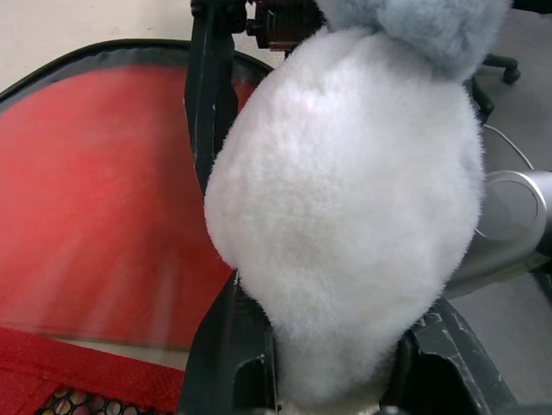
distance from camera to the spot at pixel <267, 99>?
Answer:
2.5 inches
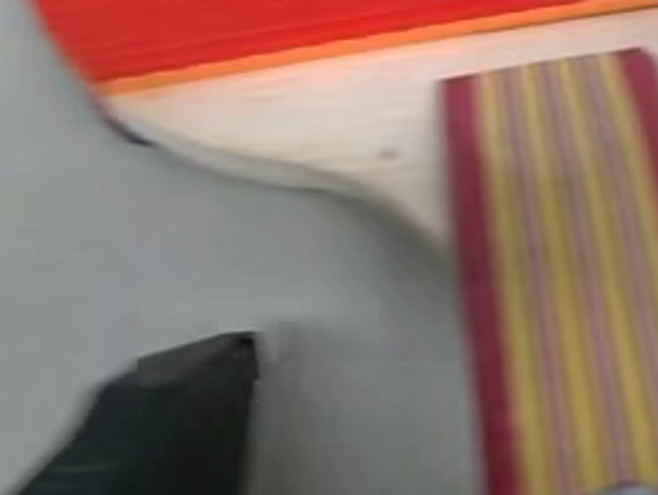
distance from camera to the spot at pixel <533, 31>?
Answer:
4.6 inches
